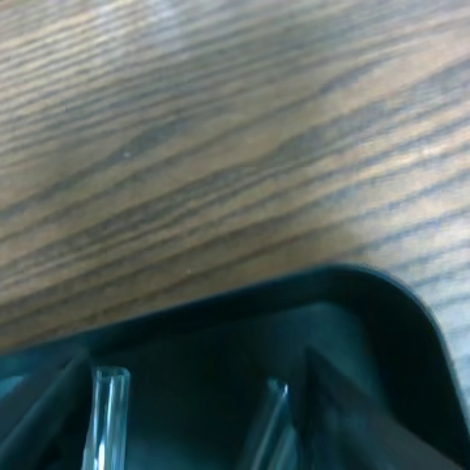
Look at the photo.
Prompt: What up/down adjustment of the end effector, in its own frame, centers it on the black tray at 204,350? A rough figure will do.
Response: The up/down move of the end effector in its own frame that lines it up with the black tray at 204,350 is 3cm down.

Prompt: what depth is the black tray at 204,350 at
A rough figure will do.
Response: The camera is 15cm from the black tray at 204,350.

